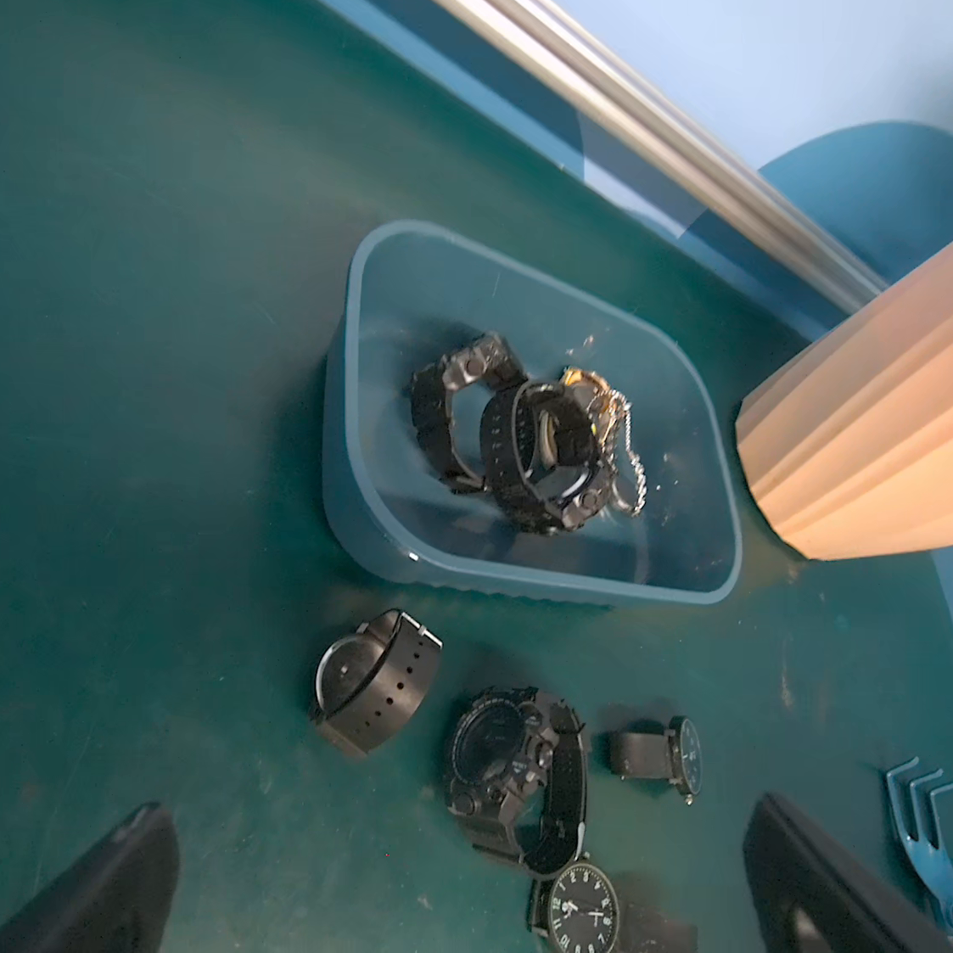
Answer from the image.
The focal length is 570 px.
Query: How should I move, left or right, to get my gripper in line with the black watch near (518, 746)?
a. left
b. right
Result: b
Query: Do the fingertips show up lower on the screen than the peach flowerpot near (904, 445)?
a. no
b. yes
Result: b
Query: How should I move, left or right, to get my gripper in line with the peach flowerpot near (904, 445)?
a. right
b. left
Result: a
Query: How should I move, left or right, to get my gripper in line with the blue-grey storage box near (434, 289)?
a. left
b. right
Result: a
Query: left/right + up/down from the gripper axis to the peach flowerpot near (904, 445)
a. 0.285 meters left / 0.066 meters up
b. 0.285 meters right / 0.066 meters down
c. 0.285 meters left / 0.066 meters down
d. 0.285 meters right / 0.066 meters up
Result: b
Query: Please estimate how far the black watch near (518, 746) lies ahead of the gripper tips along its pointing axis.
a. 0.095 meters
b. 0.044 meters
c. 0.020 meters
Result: a
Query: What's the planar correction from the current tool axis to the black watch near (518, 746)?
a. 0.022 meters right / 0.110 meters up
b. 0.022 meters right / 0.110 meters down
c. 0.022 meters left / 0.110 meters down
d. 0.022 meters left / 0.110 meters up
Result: b
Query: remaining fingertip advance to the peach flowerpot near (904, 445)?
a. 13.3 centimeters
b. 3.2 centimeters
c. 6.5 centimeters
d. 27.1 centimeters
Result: d
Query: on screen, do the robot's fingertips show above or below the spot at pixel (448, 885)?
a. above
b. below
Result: a
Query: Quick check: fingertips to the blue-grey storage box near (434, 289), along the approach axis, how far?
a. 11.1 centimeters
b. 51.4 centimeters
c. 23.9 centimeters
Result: c
